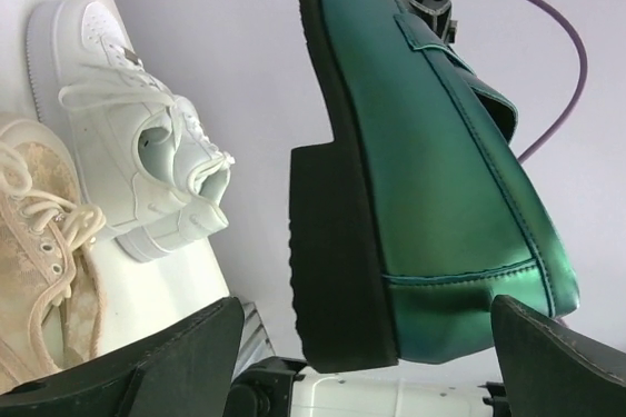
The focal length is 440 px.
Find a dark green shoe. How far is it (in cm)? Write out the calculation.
Location: (420, 221)
Edges: (292, 178), (518, 165)
Span in pixels = sqrt((518 - 292)^2 + (178 - 165)^2) = 226 px
Real span: about 8.5 cm
Depth = focal length * real span / span in pixels = 440 * 8.5 / 226 = 16.5 cm
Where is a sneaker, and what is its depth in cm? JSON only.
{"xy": [115, 115], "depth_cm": 40.5}
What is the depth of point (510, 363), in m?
0.128
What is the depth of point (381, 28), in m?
0.188
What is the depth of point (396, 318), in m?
0.153
